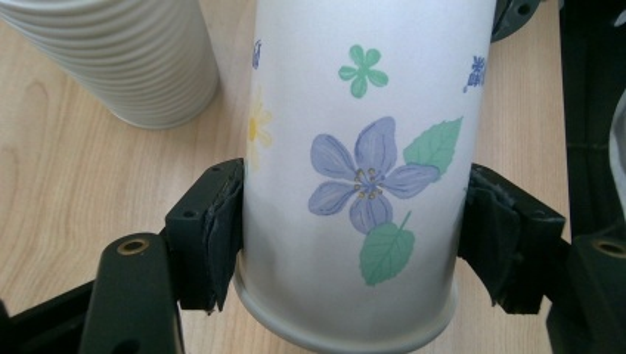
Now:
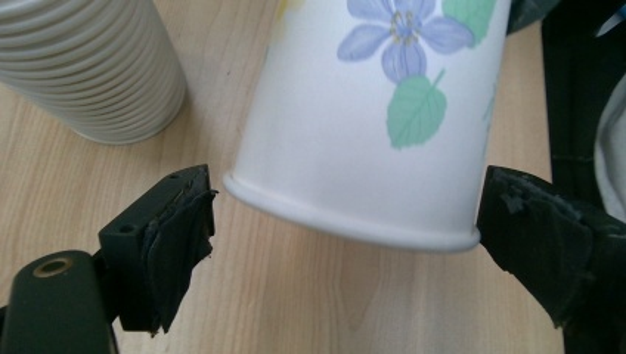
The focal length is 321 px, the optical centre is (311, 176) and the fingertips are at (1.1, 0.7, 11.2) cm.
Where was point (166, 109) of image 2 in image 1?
[200, 97]
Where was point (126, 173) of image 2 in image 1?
[164, 156]
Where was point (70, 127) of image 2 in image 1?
[112, 111]
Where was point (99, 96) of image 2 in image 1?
[141, 85]
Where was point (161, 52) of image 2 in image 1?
[199, 46]
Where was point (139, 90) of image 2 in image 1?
[178, 81]
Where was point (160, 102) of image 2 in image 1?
[195, 91]
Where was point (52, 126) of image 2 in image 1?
[96, 110]
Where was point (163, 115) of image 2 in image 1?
[197, 103]
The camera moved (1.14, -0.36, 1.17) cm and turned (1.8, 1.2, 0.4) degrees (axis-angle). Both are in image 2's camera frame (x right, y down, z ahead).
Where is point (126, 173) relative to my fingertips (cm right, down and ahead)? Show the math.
Same point in image 1: (164, 156)
Lens distortion: small
With the camera's turn undone = (164, 156) rotated by (-1.8, -1.2, -0.4) degrees = (156, 167)
Disparity in x = 156 - 126 = 30 px
Pixels from centre = 156 - 311 = -155 px
Depth = (focal length * move right - pixels from centre * move ahead) / disparity = (321 * 1.14 - (-155) * 1.17) / 30 = (365.94 - (-181.35)) / 30 = 547.29 / 30 = 18.2 cm
Right of the camera = (x - centre x) * depth / focal length = (126 - 311) * 18.2 / 321 = -10.5 cm
Down from the camera = (y - centre y) * depth / focal length = (173 - 176) * 18.2 / 321 = -0.2 cm
Offset = (right, down, depth) - fingertips = (-10.5, -0.2, 18.2) - (1.1, 0.7, 11.2) = (-11.6, -0.9, 7.0) cm
Would closing now pinch that exact spot? no
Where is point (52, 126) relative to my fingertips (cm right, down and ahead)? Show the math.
Same point in image 1: (96, 110)
Lens distortion: small
With the camera's turn undone = (96, 110) rotated by (-1.8, -1.2, -0.4) degrees = (87, 121)
Disparity in x = 87 - 52 = 35 px
Pixels from centre = 87 - 311 = -224 px
Depth = (focal length * move right - pixels from centre * move ahead) / disparity = (321 * 1.14 - (-224) * 1.17) / 35 = (365.94 - (-262.08)) / 35 = 628.02 / 35 = 17.9 cm
Right of the camera ≈ -14.6 cm
Down from the camera ≈ -2.8 cm
Offset = (right, down, depth) - fingertips = (-14.6, -2.8, 17.9) - (1.1, 0.7, 11.2) = (-15.7, -3.5, 6.7) cm
Would closing now pinch that exact spot? no
